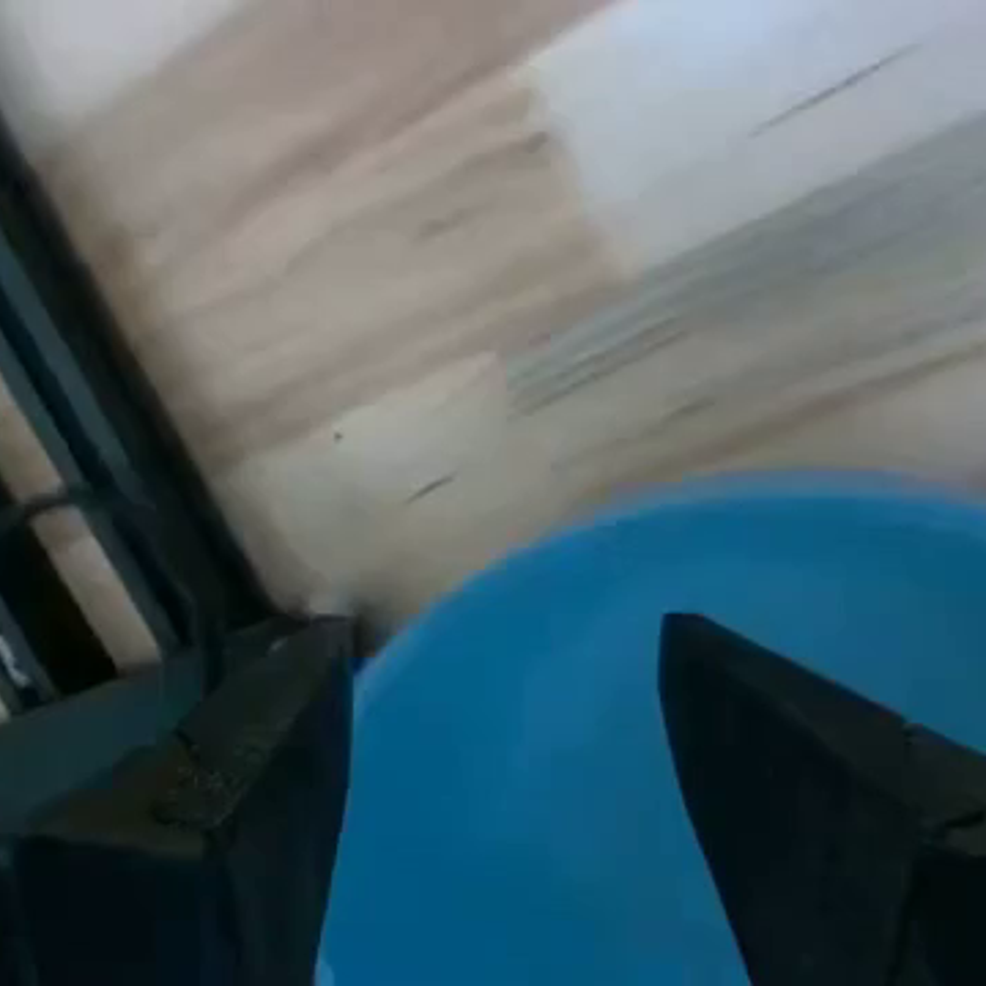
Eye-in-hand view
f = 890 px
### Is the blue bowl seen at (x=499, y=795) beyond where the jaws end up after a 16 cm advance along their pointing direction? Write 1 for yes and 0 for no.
0

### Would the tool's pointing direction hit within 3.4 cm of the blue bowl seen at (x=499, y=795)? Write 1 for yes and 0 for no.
0

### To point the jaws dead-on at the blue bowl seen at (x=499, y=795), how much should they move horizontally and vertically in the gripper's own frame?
right by 0.6 cm / down by 7.1 cm

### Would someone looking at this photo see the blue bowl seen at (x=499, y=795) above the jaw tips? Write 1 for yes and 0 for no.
0

